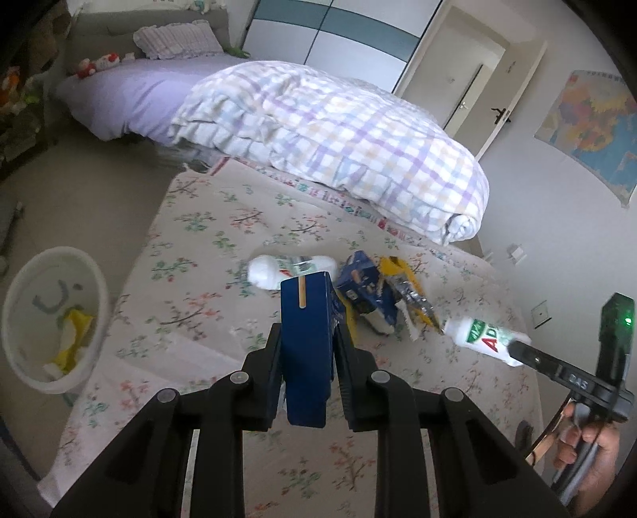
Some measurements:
Prompt: Give a pixel on a blue carton, and its distance along the optical axis in inches.
Response: (305, 343), 3.6 in

